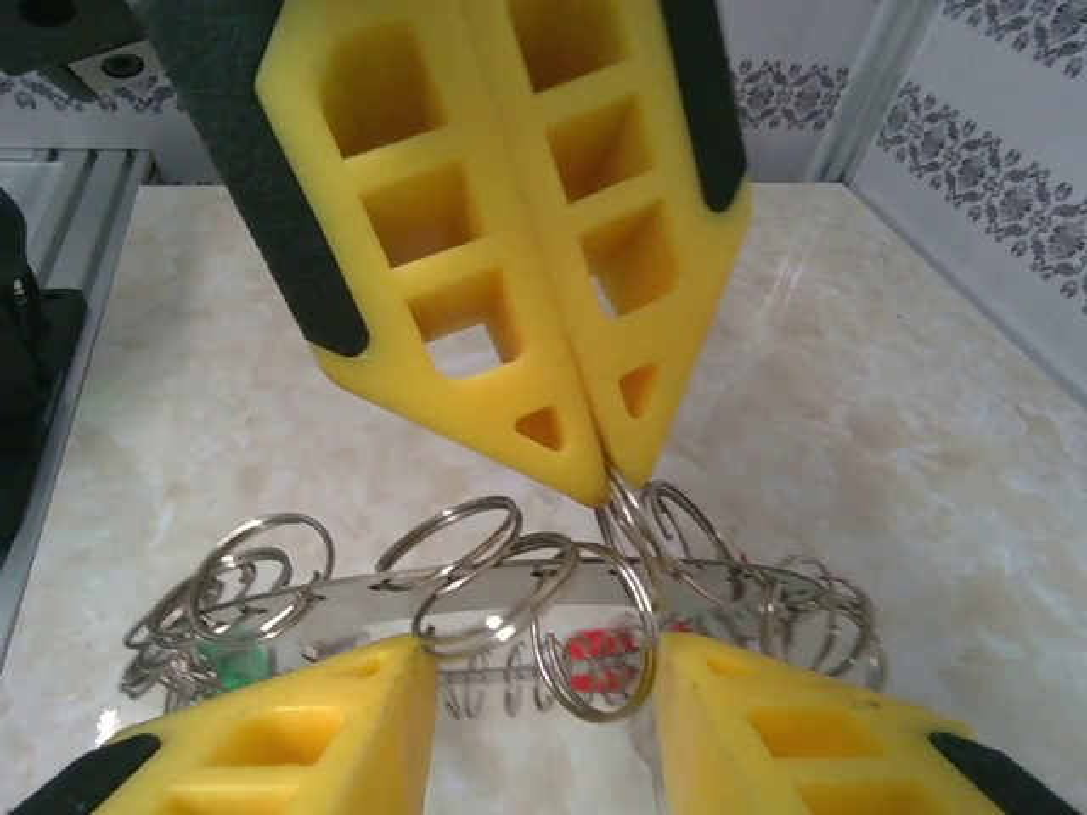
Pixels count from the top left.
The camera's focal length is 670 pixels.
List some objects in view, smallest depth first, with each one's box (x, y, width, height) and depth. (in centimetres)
black plastic part: [136, 0, 233, 357]; 5.7 cm
black plastic part: [659, 0, 88, 212]; 6.7 cm

